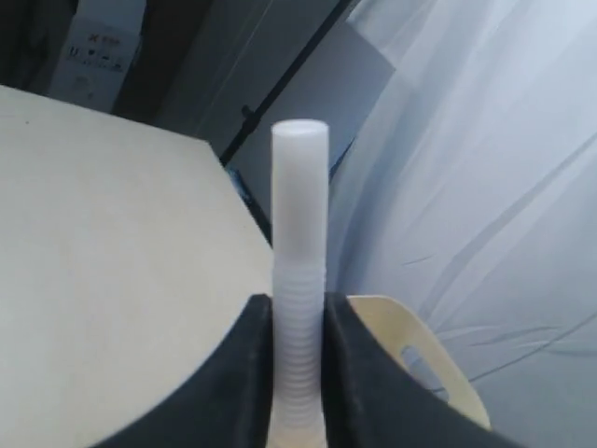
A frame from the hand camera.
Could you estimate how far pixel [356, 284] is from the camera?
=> 90.2 cm
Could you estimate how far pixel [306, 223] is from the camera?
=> 9.4 cm
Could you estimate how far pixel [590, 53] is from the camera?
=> 61.5 cm
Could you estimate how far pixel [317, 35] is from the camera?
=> 94.0 cm
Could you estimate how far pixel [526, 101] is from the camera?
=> 67.1 cm
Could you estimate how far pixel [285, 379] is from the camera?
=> 10.5 cm
